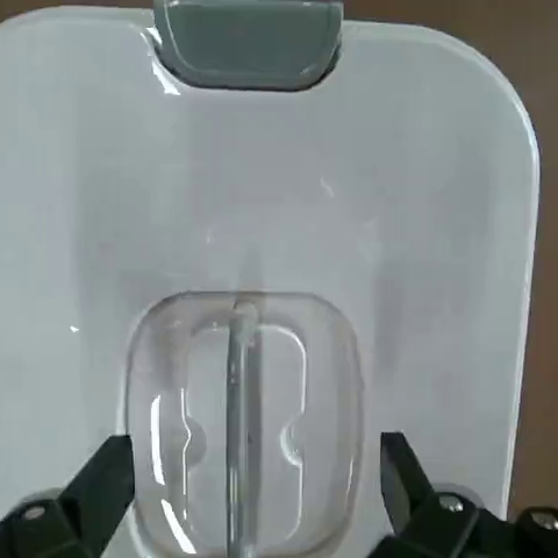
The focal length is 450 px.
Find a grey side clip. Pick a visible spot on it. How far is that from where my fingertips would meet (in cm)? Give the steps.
Where the fingertips would meet: pixel (260, 438), depth ≈ 15.6 cm
Grey side clip: pixel (277, 45), depth ≈ 15.3 cm
Ahead = object depth − fingertip depth = 15.3 − 15.6 = -0.3 cm
Right of the fingertips ≈ 0.6 cm
Down from the fingertips ≈ -13.5 cm
Distance = √(ahead² + right² + down²) = √((-0.3)² + 0.6² + (-13.5)²) = 13.5 cm
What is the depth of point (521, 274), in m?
0.176
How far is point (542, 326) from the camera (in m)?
0.353
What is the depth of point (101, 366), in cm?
16.8
